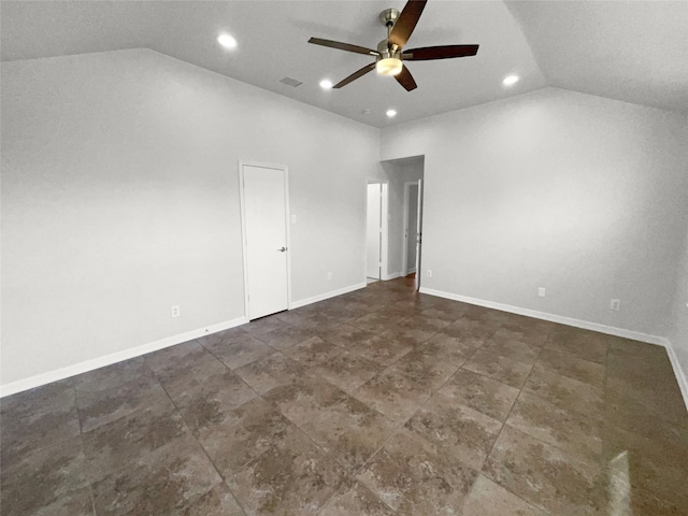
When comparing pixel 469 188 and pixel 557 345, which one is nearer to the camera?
pixel 557 345

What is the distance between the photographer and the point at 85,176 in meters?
2.65

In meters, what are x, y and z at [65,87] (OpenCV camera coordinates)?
(-2.52, -1.54, 2.51)

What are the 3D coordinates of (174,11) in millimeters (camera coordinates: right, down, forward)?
(-1425, -2077, 2338)

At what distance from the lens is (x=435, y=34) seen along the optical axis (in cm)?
258

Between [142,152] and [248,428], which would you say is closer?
[248,428]

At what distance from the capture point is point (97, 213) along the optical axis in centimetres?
274

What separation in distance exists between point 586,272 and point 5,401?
630cm

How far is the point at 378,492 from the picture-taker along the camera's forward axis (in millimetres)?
1545

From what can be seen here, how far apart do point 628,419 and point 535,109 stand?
149 inches

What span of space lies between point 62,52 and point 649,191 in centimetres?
615

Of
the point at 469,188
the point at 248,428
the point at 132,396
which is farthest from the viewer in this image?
the point at 469,188

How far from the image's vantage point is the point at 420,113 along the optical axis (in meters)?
4.75

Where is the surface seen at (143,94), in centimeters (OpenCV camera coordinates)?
(-209, -171, 290)

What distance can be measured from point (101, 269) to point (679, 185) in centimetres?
622

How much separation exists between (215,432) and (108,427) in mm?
839

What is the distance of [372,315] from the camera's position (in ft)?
13.8

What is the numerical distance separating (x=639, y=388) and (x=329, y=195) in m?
4.42

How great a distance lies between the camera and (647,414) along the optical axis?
216 cm

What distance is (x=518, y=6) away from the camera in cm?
223

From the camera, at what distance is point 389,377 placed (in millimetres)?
2623

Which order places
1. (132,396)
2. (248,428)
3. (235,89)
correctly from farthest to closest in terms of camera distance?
1. (235,89)
2. (132,396)
3. (248,428)
